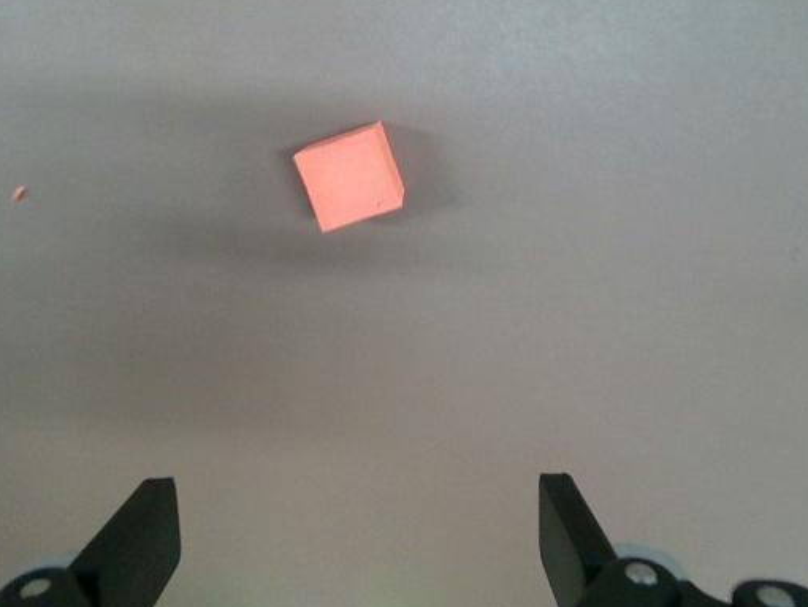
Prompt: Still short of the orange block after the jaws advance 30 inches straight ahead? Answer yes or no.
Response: No.

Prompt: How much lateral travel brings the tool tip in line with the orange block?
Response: 0.9 inches left.

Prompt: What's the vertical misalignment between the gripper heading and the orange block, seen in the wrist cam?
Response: 3.6 inches up.

